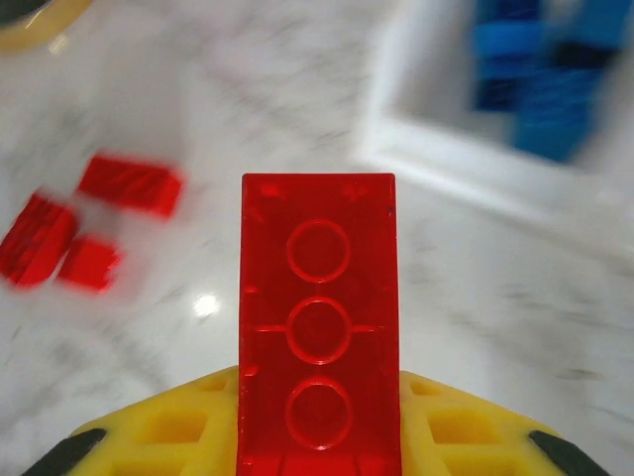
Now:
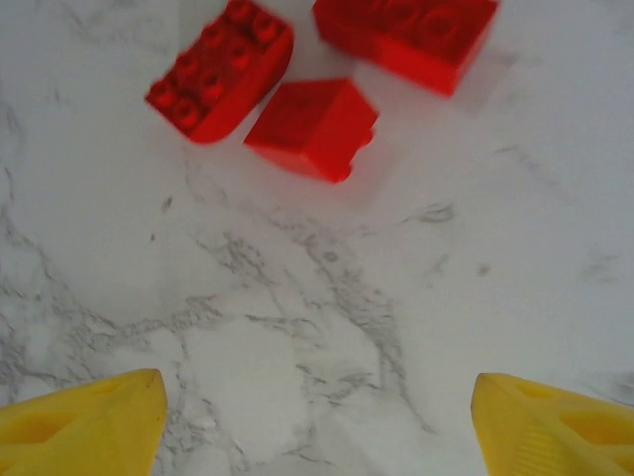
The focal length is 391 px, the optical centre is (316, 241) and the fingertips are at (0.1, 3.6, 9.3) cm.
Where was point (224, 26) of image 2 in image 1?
[26, 216]
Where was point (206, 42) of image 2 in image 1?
[15, 229]
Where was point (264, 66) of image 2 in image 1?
[55, 234]
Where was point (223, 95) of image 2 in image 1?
[32, 256]
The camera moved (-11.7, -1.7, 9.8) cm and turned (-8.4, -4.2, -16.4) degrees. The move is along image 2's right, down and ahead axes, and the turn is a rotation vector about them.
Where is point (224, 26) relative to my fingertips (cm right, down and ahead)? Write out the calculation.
In image 1: (26, 216)
Lens distortion: small
With the camera's turn undone = (26, 216) rotated by (8.4, 4.2, 16.4) degrees = (85, 84)
Shift in x = 85 - 224 = -139 px
Pixels from centre = 85 - 316 = -231 px
Depth = (focal length · move right - pixels from centre · move ahead) / shift = (391 · (-11.7) - (-231) · 9.8) / (-139) = (-4574.7 - (-2263.8)) / (-139) = -2310.9 / (-139) = 16.6 cm
Right of the camera = (x - centre x) · depth / focal length = (224 - 316) · 16.6 / 391 = -3.9 cm
Down from the camera = (y - centre y) · depth / focal length = (26 - 241) · 16.6 / 391 = -9.1 cm
From the fingertips = (right, down, depth) - fingertips = (-3.9, -9.1, 16.6) - (0.1, 3.6, 9.3) = (-4.0, -12.7, 7.3) cm
Is that point where the fingertips would close? no
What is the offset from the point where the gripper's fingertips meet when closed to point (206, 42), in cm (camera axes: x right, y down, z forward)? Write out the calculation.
In image 1: (15, 229)
Lens distortion: small
With the camera's turn undone = (15, 229) rotated by (8.4, 4.2, 16.4) degrees = (73, 94)
Shift in x = 73 - 206 = -133 px
Pixels from centre = 73 - 316 = -243 px
Depth = (focal length · move right - pixels from centre · move ahead) / shift = (391 · (-11.7) - (-243) · 9.8) / (-133) = (-4574.7 - (-2381.4)) / (-133) = -2193.3 / (-133) = 16.5 cm
Right of the camera = (x - centre x) · depth / focal length = (206 - 316) · 16.5 / 391 = -4.6 cm
Down from the camera = (y - centre y) · depth / focal length = (42 - 241) · 16.5 / 391 = -8.4 cm
From the fingertips = (right, down, depth) - fingertips = (-4.6, -8.4, 16.5) - (0.1, 3.6, 9.3) = (-4.7, -12.0, 7.2) cm
Is that point where the fingertips would close? no
